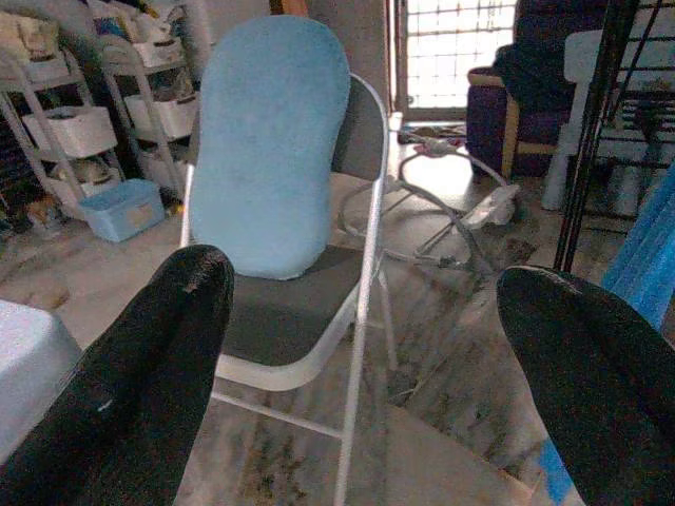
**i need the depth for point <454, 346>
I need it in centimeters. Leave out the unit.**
114.5

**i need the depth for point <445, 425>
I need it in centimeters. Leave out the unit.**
94.7

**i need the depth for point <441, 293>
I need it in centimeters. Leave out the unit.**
133.1

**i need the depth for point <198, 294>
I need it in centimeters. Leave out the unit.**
8.0

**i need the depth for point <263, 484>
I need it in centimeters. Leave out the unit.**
86.2

